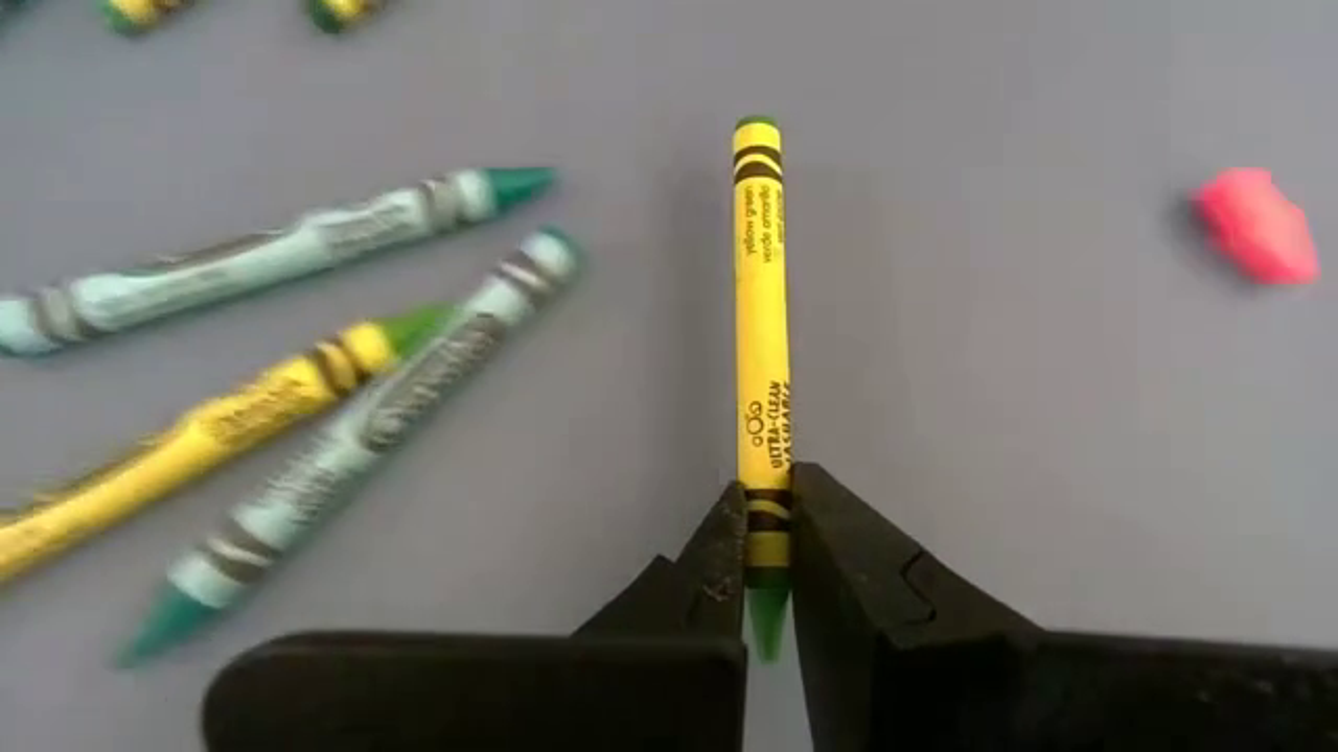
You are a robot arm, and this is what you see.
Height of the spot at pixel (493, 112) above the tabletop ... 0.0 centimetres
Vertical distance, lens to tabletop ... 11.4 centimetres
